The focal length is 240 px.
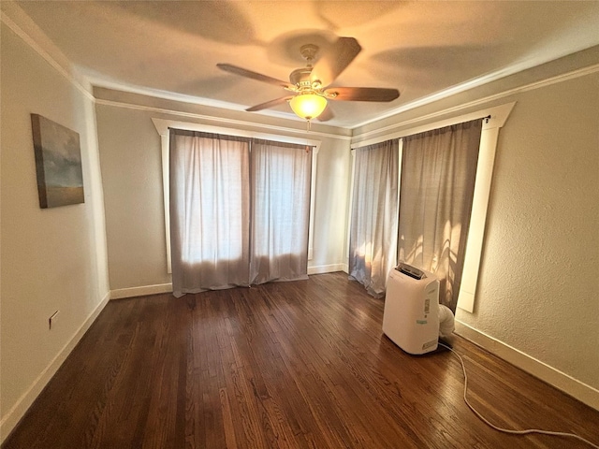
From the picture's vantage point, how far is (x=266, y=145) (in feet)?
11.0

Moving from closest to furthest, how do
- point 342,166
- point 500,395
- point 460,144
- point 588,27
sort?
point 588,27 < point 500,395 < point 460,144 < point 342,166

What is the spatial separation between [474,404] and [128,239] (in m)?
3.66

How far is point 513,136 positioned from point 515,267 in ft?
3.62

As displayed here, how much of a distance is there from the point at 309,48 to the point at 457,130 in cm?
167

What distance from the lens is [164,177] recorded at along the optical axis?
2961mm

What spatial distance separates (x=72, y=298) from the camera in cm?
207

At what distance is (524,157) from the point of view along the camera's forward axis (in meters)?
1.96

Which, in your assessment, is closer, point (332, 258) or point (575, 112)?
point (575, 112)

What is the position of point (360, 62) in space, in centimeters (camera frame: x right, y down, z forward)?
(49, -130, 194)

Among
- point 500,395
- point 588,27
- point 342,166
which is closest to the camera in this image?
point 588,27

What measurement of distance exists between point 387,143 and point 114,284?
387 cm

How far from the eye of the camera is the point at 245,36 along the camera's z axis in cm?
165

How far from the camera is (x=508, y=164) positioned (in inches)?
81.2

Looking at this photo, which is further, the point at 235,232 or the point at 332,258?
the point at 332,258

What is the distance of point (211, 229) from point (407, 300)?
2467 millimetres

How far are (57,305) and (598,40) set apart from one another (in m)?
4.21

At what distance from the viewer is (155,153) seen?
2902mm

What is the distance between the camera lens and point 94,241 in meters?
2.51

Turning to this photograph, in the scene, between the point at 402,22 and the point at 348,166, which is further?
the point at 348,166

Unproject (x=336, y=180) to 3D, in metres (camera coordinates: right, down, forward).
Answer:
(0.62, -0.74, 4.02)

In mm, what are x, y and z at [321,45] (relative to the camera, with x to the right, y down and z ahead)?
(156, -1268, 1708)

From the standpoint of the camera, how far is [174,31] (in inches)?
63.4
